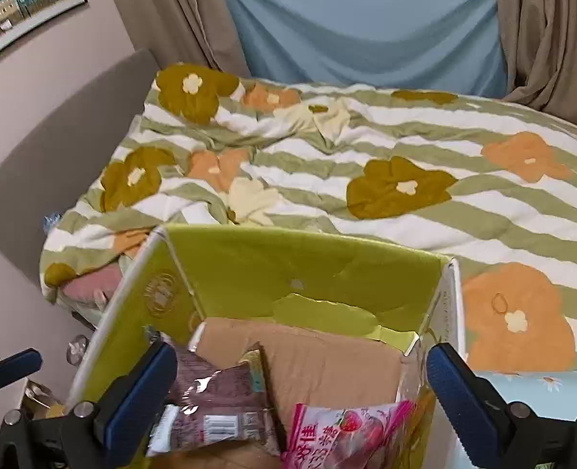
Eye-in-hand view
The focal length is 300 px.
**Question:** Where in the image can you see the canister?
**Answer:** I don't see the canister anywhere in the frame.

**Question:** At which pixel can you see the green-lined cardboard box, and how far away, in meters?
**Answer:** column 300, row 265, 0.242 m

